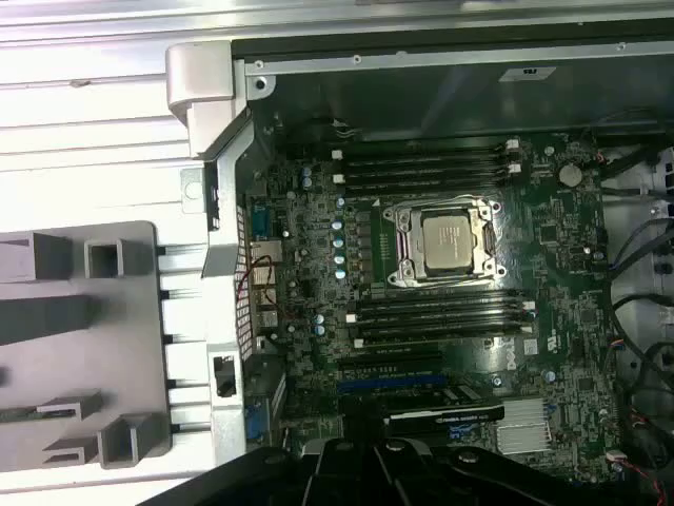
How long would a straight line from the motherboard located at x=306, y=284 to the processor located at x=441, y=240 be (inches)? They're about 4.7 in apart.
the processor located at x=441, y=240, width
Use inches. 1.7 in or so.
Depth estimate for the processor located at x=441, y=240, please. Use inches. Estimated at 13.9 in.
